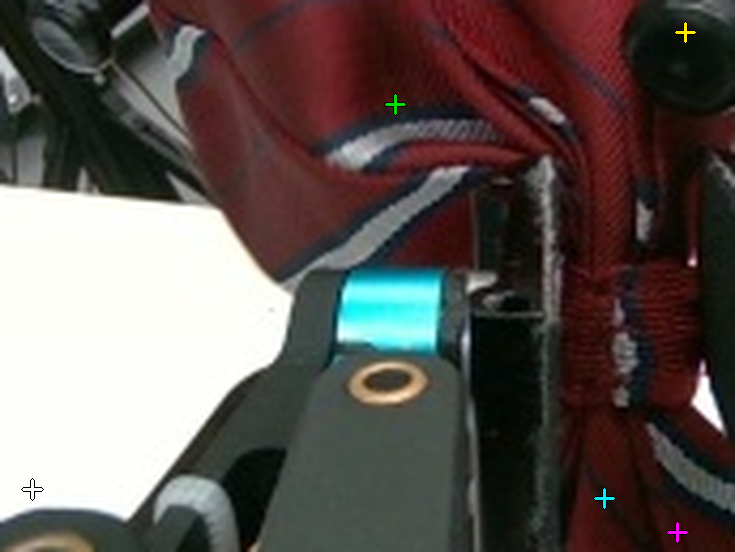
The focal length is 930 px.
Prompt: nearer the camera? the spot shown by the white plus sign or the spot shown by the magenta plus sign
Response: The spot shown by the magenta plus sign.

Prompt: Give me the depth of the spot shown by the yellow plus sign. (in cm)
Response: 8.2 centimeters.

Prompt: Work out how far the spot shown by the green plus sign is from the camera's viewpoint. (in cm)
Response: 10.1 centimeters.

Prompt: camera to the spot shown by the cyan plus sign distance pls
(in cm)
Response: 10.0 centimeters.

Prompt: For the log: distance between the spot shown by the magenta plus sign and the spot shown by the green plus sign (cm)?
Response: 5.5 centimeters.

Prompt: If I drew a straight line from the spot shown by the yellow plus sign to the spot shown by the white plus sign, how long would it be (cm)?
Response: 32.9 centimeters.

